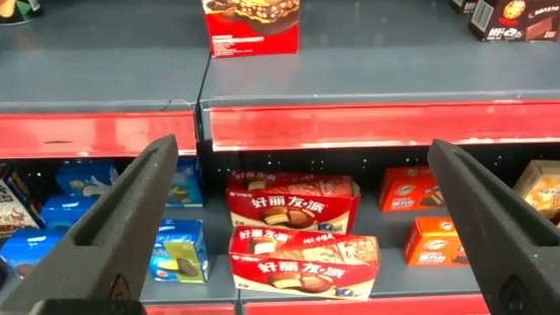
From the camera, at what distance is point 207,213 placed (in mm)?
698

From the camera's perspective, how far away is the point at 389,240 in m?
0.65

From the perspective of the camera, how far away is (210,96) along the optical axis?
0.31 m

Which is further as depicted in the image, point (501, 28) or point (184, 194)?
point (184, 194)

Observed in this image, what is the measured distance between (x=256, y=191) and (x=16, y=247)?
0.38 m

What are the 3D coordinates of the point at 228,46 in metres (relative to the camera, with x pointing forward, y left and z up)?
(0.353, 0.056, 0.119)

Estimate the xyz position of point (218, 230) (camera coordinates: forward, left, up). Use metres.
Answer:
(0.668, 0.126, -0.148)

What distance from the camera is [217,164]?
2.467 feet

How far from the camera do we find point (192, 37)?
403 millimetres

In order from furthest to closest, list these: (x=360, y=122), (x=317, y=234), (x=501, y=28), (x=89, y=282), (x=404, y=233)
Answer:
(x=404, y=233) → (x=317, y=234) → (x=501, y=28) → (x=360, y=122) → (x=89, y=282)

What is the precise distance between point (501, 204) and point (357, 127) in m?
0.22

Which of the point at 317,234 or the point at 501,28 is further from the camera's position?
the point at 317,234

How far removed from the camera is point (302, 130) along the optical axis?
0.31m

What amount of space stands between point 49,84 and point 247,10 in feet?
0.69

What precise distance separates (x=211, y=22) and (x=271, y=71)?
0.262ft

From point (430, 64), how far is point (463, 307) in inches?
18.47

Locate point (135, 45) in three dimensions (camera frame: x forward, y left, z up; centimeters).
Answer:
(39.0, 17.2, 13.4)

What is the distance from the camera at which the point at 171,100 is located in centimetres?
30.4

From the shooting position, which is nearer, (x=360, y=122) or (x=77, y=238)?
(x=77, y=238)

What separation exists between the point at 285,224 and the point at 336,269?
6.52 inches

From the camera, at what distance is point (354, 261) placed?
503 mm

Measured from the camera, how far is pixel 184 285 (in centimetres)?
59.0

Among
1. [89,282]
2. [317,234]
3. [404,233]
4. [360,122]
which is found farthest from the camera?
[404,233]
